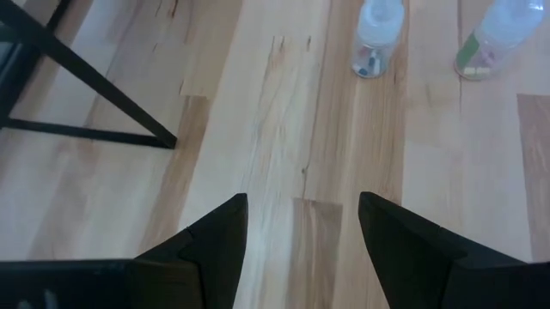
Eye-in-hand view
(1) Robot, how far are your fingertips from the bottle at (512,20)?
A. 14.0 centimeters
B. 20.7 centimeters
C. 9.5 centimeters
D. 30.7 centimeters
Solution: B
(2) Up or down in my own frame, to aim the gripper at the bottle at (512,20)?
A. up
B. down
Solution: A
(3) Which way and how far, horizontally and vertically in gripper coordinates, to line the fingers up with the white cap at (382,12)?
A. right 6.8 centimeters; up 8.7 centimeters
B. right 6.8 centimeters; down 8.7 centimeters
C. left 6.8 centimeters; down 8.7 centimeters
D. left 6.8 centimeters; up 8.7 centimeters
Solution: A
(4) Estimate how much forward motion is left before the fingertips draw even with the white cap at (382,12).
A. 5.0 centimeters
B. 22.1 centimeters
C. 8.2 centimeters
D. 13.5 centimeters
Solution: D
